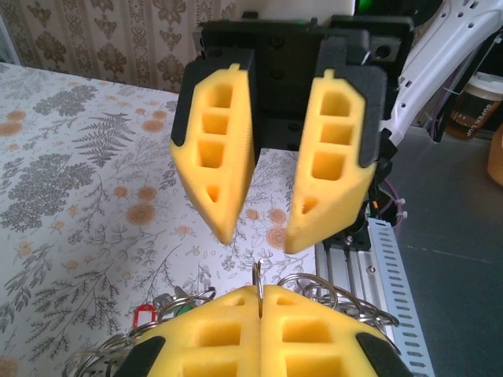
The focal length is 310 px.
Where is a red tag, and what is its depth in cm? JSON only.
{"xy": [143, 315], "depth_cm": 34.3}
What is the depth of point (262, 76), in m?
0.14
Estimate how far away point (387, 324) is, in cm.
37.0
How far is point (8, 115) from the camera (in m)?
0.55
